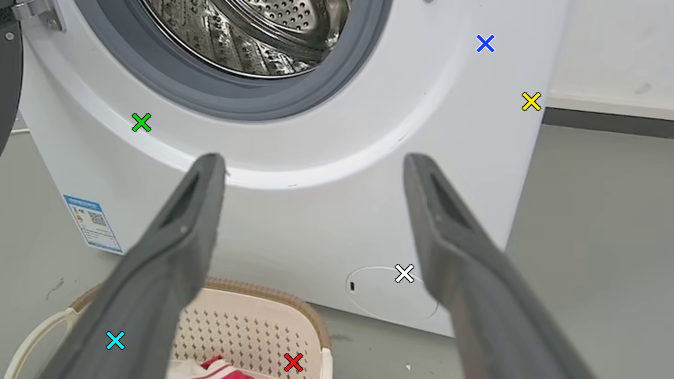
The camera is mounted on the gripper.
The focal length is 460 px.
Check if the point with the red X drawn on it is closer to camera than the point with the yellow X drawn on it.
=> No.
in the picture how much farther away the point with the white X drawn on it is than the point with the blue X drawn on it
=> 20.5 cm.
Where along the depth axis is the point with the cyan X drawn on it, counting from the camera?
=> 6.7 cm.
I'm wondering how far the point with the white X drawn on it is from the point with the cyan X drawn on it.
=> 51.1 cm.
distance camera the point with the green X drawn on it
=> 53.8 cm.
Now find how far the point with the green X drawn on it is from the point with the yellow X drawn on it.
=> 42.7 cm.
